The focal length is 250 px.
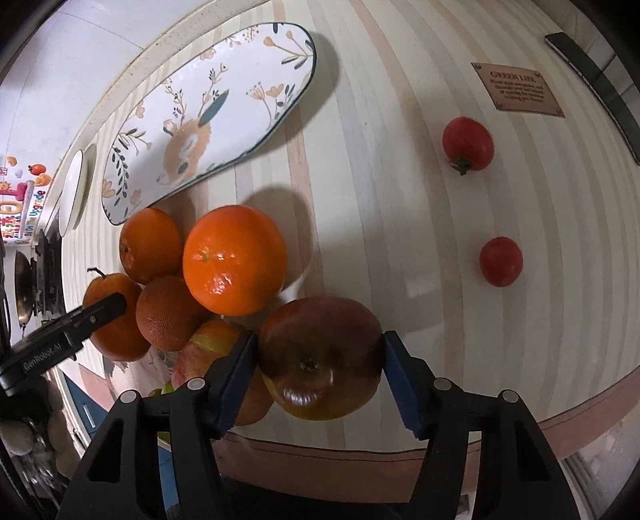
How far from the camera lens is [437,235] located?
5.08 inches

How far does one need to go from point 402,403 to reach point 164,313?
147 mm

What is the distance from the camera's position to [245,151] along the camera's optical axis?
134 millimetres

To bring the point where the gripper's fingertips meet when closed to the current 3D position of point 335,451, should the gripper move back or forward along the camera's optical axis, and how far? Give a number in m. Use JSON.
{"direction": "forward", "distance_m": 0.024}

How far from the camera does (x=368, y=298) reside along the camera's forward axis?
143 millimetres

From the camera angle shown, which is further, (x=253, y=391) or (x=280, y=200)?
(x=280, y=200)

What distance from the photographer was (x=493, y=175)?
11.5cm

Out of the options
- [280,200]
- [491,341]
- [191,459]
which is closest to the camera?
[191,459]

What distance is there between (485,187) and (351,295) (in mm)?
107

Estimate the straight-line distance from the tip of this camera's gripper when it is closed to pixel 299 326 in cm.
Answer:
3.3

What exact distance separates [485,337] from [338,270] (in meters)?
0.101

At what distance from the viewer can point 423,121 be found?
0.126 meters

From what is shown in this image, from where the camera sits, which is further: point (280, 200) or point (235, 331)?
point (280, 200)

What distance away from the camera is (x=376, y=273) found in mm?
141

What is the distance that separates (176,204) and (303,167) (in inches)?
4.84

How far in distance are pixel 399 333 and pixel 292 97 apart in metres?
0.164

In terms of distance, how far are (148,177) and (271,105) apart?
0.149 meters

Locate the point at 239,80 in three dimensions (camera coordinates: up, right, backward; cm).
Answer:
(16.6, -6.8, -15.8)

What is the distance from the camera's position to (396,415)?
139mm

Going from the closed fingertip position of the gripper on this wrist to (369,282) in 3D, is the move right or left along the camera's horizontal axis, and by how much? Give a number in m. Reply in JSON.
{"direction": "right", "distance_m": 0.029}

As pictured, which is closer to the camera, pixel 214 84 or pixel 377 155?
pixel 377 155

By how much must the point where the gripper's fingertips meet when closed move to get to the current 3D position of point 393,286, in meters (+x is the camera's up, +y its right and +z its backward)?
(0.028, 0.042, -0.009)

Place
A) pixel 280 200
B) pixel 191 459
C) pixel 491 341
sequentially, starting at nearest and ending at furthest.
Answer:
pixel 191 459, pixel 491 341, pixel 280 200

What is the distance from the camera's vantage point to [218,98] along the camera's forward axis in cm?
16.6

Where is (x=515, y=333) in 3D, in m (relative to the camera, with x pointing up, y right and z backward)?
(-0.038, 0.122, -0.114)

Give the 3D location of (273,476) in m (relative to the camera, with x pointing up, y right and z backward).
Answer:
(-0.194, -0.043, -0.173)

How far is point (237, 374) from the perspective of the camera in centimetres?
8.3
